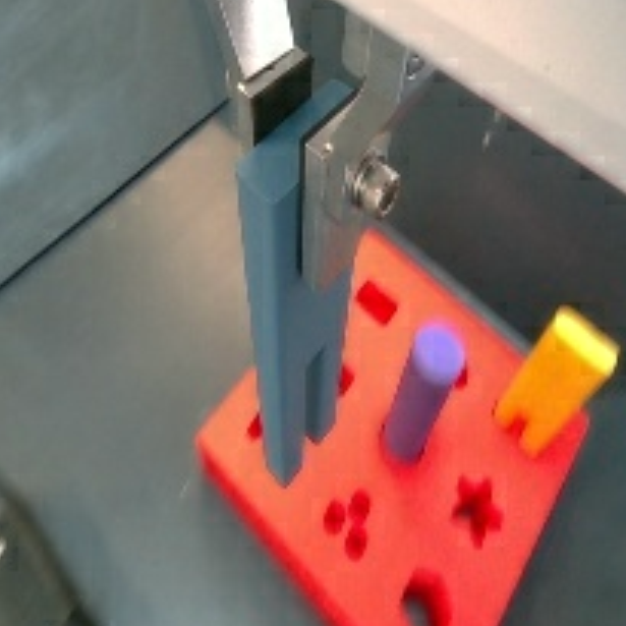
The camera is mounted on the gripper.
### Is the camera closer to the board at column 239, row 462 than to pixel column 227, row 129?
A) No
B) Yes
B) Yes

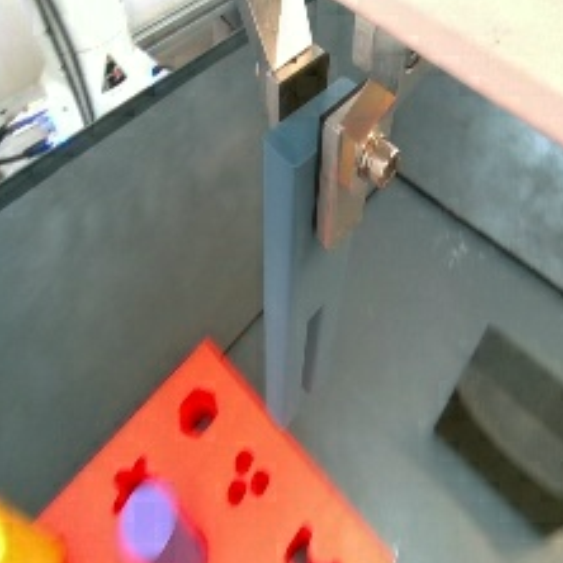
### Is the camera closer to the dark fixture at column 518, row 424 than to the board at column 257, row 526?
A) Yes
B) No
B) No

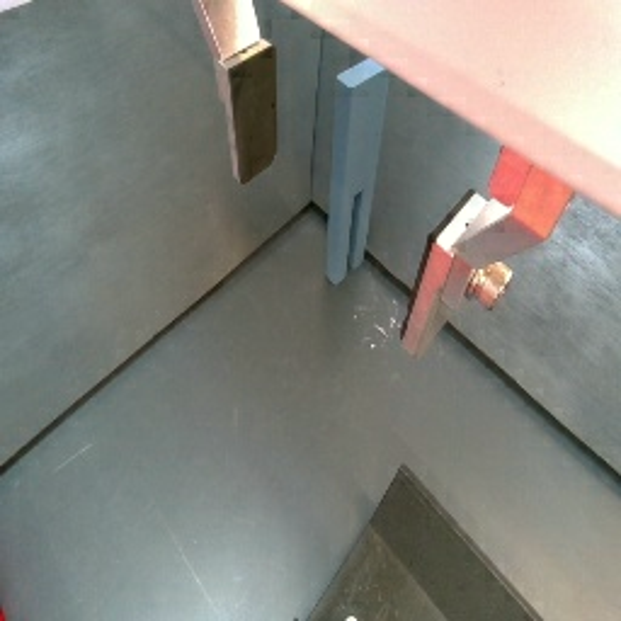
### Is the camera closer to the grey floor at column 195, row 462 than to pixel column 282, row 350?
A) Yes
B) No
A) Yes

